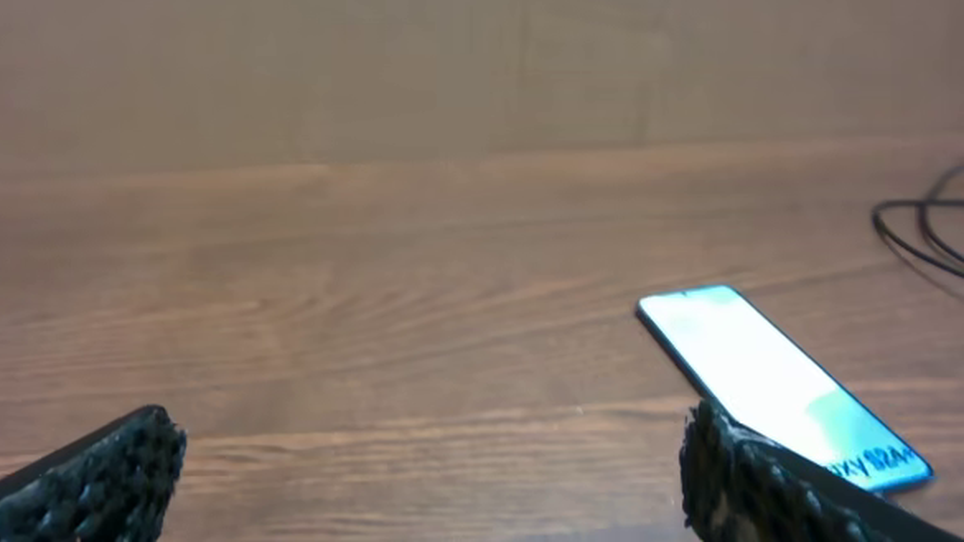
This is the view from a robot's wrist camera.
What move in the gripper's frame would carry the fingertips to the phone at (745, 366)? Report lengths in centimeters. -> 18.2 right, then 13.0 down, then 18.1 forward
